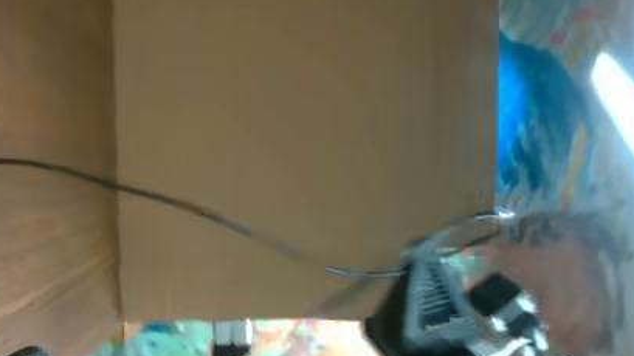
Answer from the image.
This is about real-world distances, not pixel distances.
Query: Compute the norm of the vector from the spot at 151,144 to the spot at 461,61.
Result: about 25.3 in
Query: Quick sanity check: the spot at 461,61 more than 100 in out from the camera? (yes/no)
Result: no
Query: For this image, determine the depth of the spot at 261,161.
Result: about 40.0 in
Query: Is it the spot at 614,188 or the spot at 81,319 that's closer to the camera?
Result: the spot at 81,319
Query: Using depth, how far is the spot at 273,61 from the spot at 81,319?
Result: about 23.5 in
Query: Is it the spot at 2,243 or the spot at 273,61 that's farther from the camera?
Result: the spot at 273,61
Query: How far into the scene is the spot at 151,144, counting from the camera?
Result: about 39.7 in
